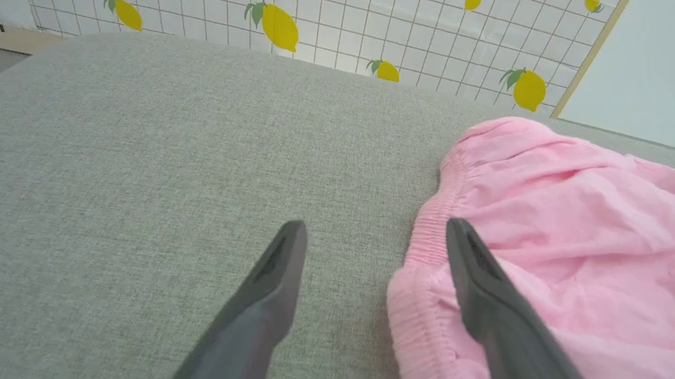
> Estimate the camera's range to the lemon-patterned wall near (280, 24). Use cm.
83.3
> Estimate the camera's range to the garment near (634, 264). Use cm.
17.2
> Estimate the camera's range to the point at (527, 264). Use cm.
16.6
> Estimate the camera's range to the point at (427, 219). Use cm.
19.8
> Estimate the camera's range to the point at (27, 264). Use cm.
16.5
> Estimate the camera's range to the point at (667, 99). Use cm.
99.0
